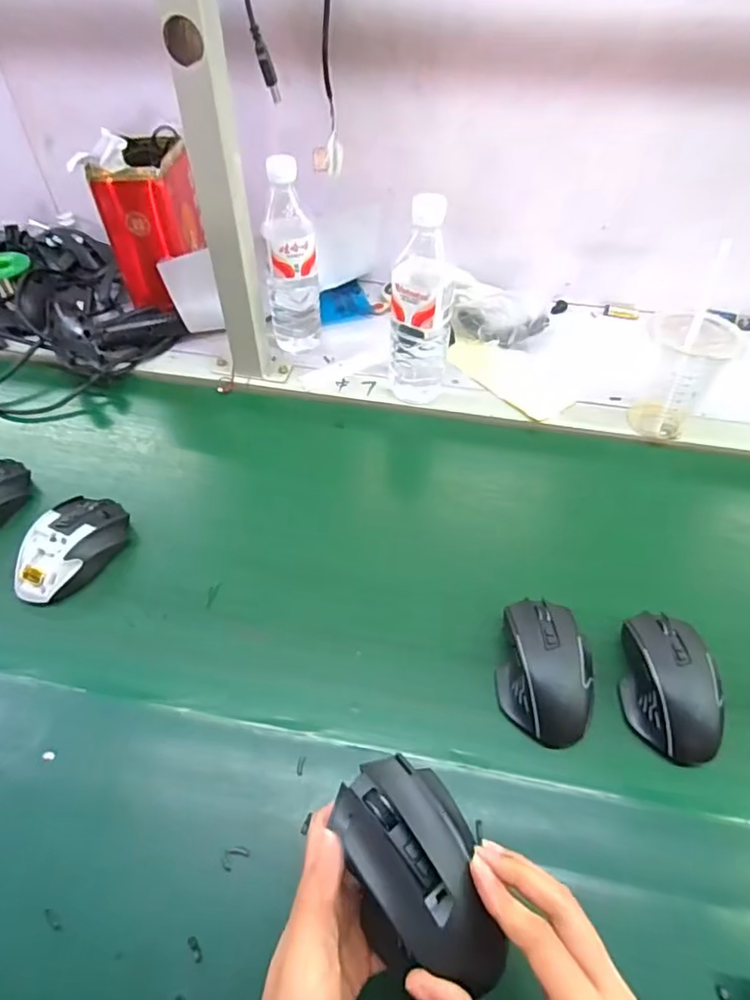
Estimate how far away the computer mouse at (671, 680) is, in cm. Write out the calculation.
Edges: (672, 618), (672, 763)
Physical size ≈ 11.6 cm
Size in the image = 763 - 618 = 145 px
Focal length ≈ 570 px
Distance = focal length * physical size / size in the image = 570 * 11.6 / 145 = 45.6 cm
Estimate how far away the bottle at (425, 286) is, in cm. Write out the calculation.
Edges: (420, 193), (420, 405)
Physical size ≈ 23.7 cm
Size in the image = 405 - 193 = 212 px
Distance = focal length * physical size / size in the image = 570 * 23.7 / 212 = 63.7 cm
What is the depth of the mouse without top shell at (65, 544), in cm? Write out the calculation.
Edges: (114, 501), (17, 598)
Physical size ≈ 12.9 cm
Size in the image = sqrt((114 - 17)^2 + (598 - 501)^2) = 137 px
Distance = focal length * physical size / size in the image = 570 * 12.9 / 137 = 53.7 cm
